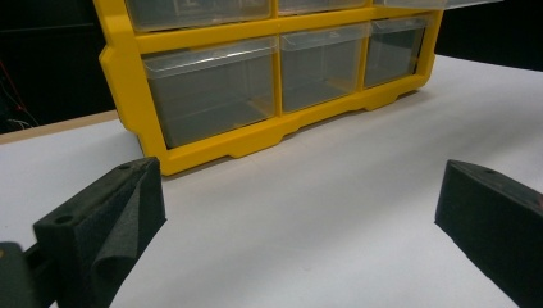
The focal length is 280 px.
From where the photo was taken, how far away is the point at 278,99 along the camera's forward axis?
11.22 inches

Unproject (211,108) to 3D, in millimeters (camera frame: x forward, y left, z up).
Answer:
(252, 54, 41)

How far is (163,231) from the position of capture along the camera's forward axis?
0.20 metres

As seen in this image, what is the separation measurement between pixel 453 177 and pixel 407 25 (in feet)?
1.06

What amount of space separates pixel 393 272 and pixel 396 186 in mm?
86

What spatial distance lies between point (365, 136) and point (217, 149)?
16.3cm

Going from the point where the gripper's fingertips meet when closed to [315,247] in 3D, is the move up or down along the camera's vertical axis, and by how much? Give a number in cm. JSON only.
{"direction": "down", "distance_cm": 5.3}

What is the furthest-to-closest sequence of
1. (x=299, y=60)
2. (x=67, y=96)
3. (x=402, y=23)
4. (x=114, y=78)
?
1. (x=67, y=96)
2. (x=402, y=23)
3. (x=299, y=60)
4. (x=114, y=78)

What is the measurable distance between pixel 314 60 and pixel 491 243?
0.26 m

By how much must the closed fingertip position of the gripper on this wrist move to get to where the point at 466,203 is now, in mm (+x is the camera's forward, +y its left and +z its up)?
(-38, -44, -6)

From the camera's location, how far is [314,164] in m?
0.27

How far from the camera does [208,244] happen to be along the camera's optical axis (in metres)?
0.19

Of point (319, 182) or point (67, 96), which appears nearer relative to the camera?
point (319, 182)

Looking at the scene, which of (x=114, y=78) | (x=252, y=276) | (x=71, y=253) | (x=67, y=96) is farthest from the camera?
(x=67, y=96)

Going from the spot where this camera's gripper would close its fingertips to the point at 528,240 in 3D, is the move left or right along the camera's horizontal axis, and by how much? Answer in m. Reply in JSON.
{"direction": "right", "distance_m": 0.051}

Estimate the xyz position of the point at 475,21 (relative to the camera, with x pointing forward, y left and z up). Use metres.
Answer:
(0.943, -0.698, 0.455)

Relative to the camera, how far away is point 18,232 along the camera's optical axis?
0.667ft

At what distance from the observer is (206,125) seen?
0.26 metres

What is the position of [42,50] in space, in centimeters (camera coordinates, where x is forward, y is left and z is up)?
(124.8, 103.6, 46.8)

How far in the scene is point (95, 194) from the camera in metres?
0.07

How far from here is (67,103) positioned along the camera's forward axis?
4.600 ft

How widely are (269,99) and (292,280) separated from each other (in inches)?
6.98

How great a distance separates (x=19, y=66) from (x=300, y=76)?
1.54m

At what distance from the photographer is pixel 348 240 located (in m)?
0.18

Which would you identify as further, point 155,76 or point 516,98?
point 516,98

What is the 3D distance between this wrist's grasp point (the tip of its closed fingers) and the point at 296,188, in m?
0.12

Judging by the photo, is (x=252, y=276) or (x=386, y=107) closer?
(x=252, y=276)
